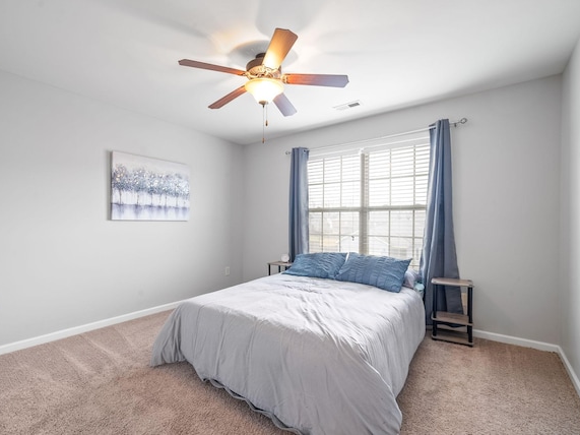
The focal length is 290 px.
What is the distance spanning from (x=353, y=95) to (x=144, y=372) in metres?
3.23

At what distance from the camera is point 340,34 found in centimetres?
209

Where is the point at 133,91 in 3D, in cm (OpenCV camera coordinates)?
(-162, -130, 295)

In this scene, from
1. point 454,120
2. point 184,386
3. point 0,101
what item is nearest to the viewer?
point 184,386

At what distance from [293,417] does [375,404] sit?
0.46 metres

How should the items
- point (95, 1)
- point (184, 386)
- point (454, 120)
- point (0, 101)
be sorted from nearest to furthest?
point (95, 1)
point (184, 386)
point (0, 101)
point (454, 120)

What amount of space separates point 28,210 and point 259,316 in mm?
2484

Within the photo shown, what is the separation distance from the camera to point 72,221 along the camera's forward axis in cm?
297

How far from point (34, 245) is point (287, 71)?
2.90 m

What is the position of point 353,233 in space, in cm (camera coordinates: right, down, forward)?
(85, 21, 392)

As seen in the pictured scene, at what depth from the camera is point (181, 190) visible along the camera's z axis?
3.98 metres

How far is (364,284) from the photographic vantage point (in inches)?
120

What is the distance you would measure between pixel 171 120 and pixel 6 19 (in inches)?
77.3

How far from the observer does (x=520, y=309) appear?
290cm

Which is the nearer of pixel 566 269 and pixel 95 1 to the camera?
pixel 95 1

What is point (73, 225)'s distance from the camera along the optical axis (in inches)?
117

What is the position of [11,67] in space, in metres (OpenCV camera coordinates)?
(-2.44, -1.31, 2.45)

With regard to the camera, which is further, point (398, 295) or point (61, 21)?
point (398, 295)

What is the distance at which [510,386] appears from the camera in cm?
218

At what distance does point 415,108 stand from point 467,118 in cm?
56

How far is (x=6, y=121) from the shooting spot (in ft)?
8.35

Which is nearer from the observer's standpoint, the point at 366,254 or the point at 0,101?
the point at 0,101

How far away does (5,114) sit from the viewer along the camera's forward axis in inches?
99.9
